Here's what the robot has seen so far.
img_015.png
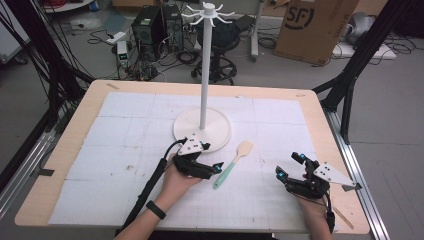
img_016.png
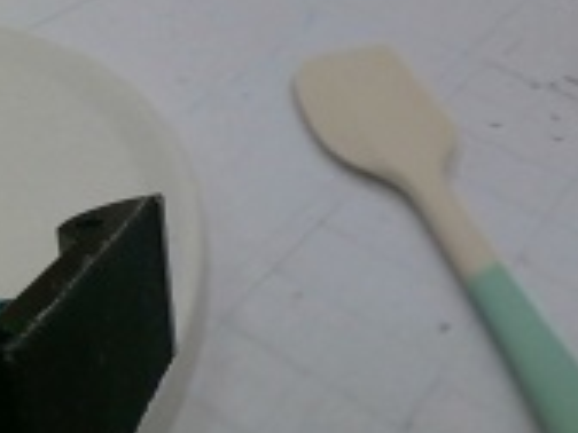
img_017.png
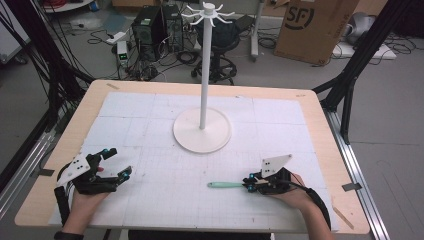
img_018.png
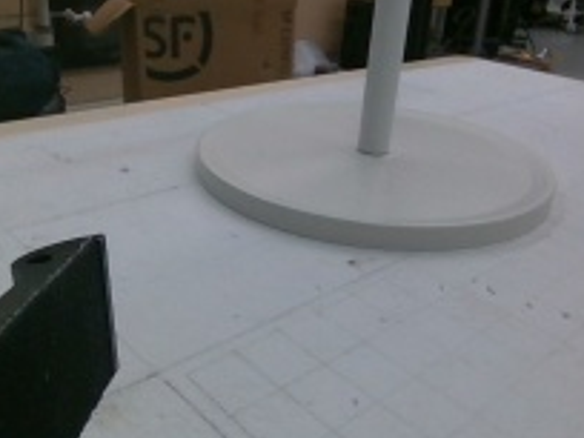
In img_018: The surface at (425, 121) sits 0.442 m from the camera.
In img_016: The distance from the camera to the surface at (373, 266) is 0.188 m.
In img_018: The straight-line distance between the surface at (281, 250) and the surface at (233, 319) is 0.059 m.
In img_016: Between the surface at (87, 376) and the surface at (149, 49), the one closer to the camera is the surface at (87, 376).
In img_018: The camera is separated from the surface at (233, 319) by 0.232 m.
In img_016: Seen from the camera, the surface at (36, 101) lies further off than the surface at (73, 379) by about 0.139 m.
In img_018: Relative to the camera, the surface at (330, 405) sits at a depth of 0.194 m.
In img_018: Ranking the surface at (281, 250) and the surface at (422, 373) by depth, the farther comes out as the surface at (281, 250).
